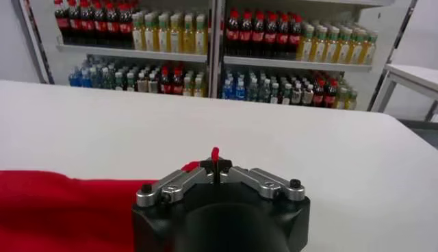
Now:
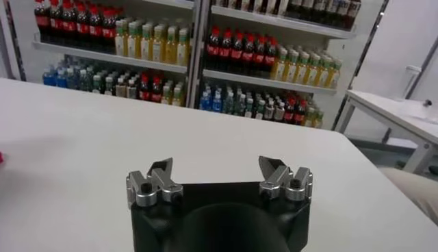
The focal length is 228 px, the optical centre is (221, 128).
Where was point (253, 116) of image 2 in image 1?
[279, 101]
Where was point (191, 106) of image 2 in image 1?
[214, 96]
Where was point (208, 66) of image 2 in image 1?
[229, 53]
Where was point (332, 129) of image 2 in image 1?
[369, 109]
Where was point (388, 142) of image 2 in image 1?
[432, 120]
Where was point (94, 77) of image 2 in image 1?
[116, 74]
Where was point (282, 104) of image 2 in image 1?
[311, 86]
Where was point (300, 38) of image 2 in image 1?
[327, 11]
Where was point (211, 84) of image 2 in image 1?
[233, 71]
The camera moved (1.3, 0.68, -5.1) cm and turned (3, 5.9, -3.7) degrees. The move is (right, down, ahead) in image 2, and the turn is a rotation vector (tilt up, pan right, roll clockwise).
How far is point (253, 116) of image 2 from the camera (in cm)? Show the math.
In image 1: (279, 101)
Lens distortion: small
Without the rotation = (279, 101) rotated by (-3, -5.9, 3.7) degrees = (256, 116)
Shift in x = 256 - 253 = 3 px, too small to triangulate
Depth ≈ 157.4 cm
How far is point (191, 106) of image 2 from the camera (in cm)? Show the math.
In image 1: (214, 96)
Lens distortion: small
Without the rotation = (214, 96) rotated by (-3, -5.9, 3.7) degrees = (192, 107)
Shift in x = 192 - 191 = 1 px, too small to triangulate
Depth ≈ 140.6 cm
